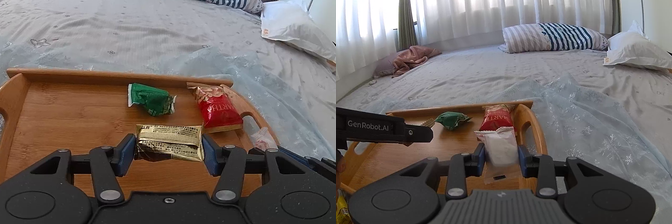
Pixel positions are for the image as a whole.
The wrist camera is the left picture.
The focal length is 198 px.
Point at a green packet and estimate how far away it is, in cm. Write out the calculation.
Position in the image: (151, 102)
Opposite edges: (127, 95), (174, 106)
Size in the image = √((174 - 127)² + (106 - 95)²) = 48 px
Actual size ≈ 6.2 cm
Depth = focal length · actual size / size in the image = 198 · 6.2 / 48 = 25.6 cm
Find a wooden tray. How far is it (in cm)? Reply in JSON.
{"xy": [65, 114], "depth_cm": 21.8}
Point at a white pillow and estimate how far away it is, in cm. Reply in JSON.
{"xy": [299, 30], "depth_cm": 79.4}
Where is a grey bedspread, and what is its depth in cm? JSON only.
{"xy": [118, 25], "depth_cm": 46.8}
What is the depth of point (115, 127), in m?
0.23
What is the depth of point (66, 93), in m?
0.24
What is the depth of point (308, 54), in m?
0.89
